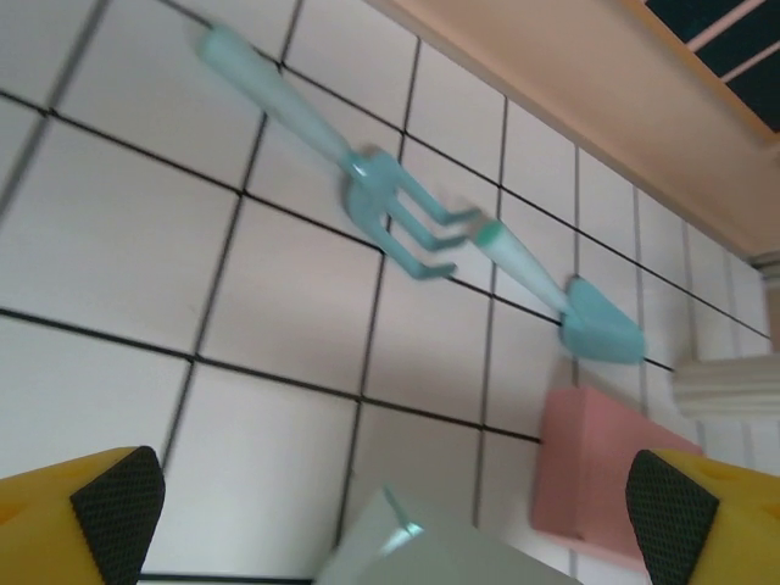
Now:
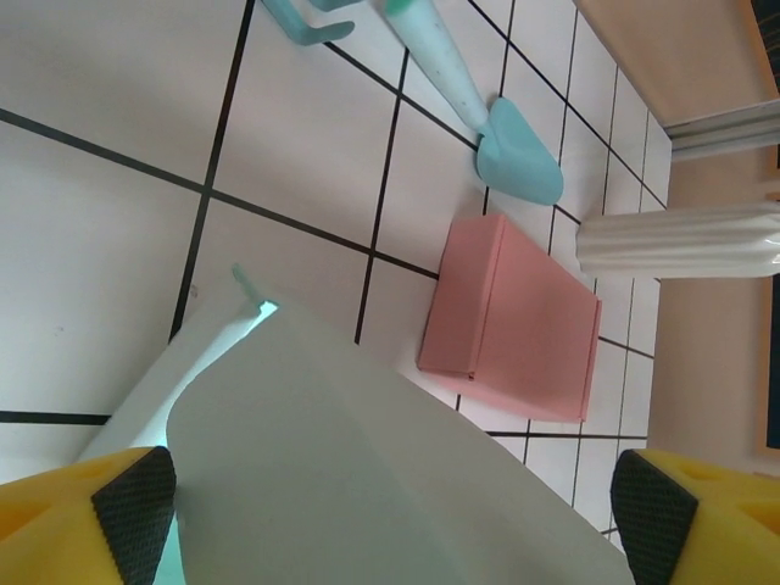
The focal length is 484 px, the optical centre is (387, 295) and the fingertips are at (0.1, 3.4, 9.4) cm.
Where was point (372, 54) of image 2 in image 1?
[468, 272]
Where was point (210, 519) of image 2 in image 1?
out of view
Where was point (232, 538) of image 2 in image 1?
out of view
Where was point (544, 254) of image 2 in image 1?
[637, 414]
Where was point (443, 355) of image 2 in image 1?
[552, 517]
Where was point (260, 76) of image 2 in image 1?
[392, 308]
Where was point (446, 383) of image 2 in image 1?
[560, 541]
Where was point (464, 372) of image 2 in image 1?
[574, 533]
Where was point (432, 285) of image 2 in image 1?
[535, 449]
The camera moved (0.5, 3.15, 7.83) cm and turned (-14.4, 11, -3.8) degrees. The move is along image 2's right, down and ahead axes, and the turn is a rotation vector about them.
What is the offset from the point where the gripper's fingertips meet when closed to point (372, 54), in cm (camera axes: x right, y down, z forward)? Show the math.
Same point in image 1: (468, 272)
Lens distortion: small
With the camera's turn undone = (468, 272) rotated by (14.4, -11, 3.8) degrees = (381, 149)
Disparity in y = 149 - 54 = 95 px
Pixels from centre = 149 - 295 = -146 px
Depth = (focal length * move down - pixels from centre * move ahead) / disparity = (484 * 3.15 - (-146) * 7.83) / 95 = (1524.6 - (-1143.18)) / 95 = 2667.78 / 95 = 28.1 cm
Right of the camera ≈ -0.9 cm
Down from the camera ≈ -14.2 cm
Offset = (right, down, depth) - fingertips = (-0.9, -14.2, 28.1) - (0.1, 3.4, 9.4) = (-1.0, -17.6, 18.7) cm
Would the fingertips close on that exact spot? no
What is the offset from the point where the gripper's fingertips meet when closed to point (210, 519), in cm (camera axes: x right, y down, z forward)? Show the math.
Same point in image 1: out of view, so can't triangulate
Depth ≈ 9.3 cm
Right of the camera = (x - centre x) * depth / focal length = (210 - 387) * 9.3 / 484 = -3.4 cm
Down from the camera = (y - centre y) * depth / focal length = (519 - 295) * 9.3 / 484 = 4.3 cm
Offset = (right, down, depth) - fingertips = (-3.4, 4.3, 9.3) - (0.1, 3.4, 9.4) = (-3.5, 0.9, -0.1) cm
Would the fingertips close on that exact spot? maybe
